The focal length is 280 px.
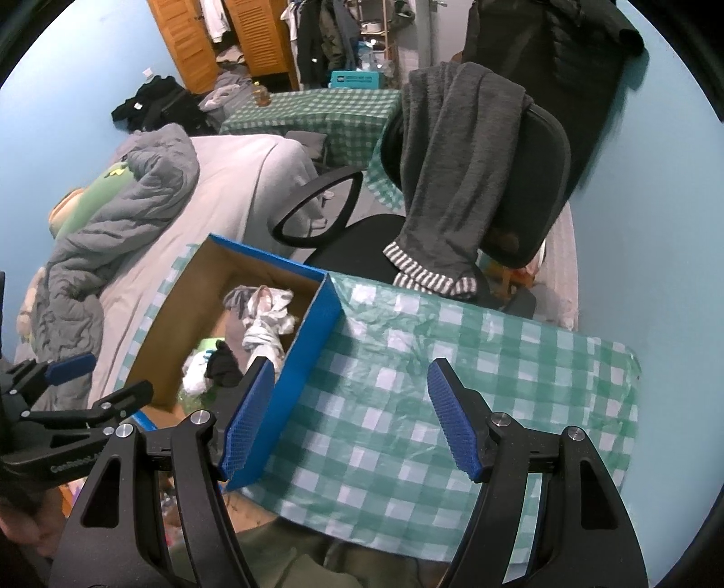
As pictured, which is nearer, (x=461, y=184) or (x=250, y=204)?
(x=461, y=184)

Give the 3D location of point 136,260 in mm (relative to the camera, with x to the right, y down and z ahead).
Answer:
(-893, -137, 910)

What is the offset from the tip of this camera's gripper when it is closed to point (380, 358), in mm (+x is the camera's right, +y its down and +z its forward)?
(41, 55, 259)

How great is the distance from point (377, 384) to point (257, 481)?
0.232 m

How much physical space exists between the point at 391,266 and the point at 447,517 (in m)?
0.573

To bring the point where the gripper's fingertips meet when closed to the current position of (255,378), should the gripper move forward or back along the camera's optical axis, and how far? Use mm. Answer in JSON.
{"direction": "back", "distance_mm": 27}

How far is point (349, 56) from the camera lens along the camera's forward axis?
1.397m

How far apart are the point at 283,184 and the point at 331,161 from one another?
550 millimetres

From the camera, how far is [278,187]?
1.071 meters

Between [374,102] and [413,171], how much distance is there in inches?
41.67

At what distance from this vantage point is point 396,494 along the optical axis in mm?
298

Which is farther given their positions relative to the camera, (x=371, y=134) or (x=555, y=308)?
(x=371, y=134)

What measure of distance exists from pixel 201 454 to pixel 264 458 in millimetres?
329

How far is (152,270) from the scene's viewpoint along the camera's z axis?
2.839 ft

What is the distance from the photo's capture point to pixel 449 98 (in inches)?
16.96

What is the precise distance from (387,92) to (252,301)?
1.601 m

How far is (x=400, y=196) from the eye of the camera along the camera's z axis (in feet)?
4.670

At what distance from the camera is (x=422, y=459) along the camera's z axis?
31.5 cm

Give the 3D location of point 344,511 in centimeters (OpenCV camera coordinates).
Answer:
(-0.8, 29.6, 29.4)

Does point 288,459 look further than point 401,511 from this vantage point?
Yes

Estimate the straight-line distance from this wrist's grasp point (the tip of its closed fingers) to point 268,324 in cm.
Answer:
23.5

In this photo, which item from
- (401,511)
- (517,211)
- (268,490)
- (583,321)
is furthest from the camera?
(583,321)

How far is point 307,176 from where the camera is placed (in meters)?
1.222

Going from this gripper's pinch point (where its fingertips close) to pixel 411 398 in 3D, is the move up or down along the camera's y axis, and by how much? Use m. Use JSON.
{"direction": "down", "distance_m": 0.108}

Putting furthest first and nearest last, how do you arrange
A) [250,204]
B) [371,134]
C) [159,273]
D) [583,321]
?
[371,134], [250,204], [159,273], [583,321]

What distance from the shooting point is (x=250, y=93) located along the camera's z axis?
63.00 inches

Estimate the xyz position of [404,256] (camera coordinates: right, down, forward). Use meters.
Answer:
(0.136, -0.094, 0.698)
